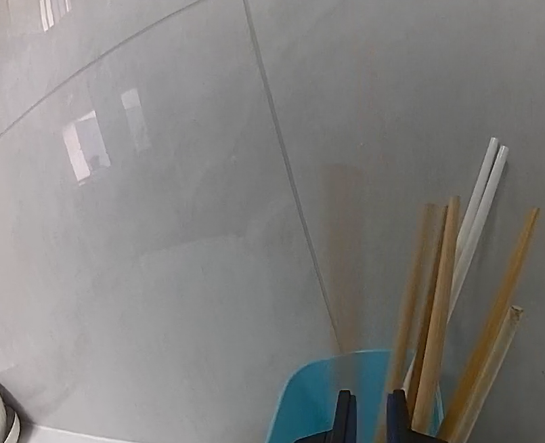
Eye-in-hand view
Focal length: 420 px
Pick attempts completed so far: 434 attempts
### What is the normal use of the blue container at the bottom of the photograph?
It is normally used for holding utensils upright.

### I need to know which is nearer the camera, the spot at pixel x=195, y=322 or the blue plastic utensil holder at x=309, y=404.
The blue plastic utensil holder at x=309, y=404.

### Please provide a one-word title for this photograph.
Chopsticks

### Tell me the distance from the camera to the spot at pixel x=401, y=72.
7.2 inches.

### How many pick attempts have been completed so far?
434 attempts

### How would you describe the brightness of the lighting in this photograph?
Moderate and somewhat dim

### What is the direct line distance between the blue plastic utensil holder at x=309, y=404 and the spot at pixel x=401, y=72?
6.9 inches.

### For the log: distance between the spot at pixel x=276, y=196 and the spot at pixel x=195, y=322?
4.6 inches.

